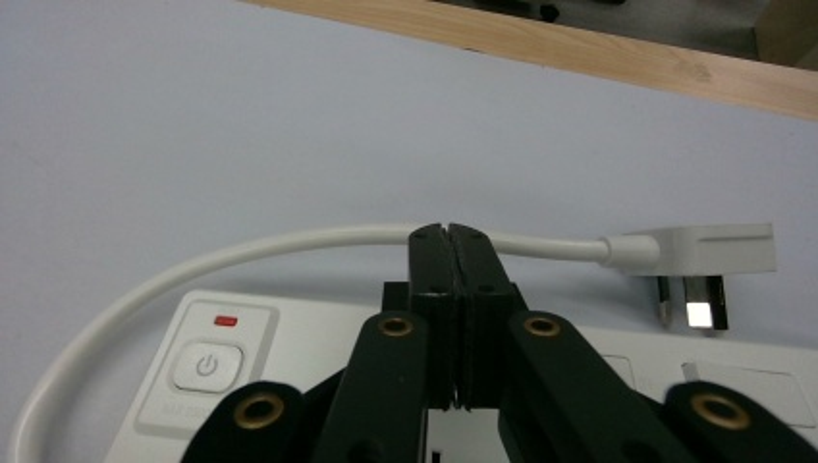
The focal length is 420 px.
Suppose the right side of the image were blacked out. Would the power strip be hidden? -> no
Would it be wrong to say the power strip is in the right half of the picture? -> yes
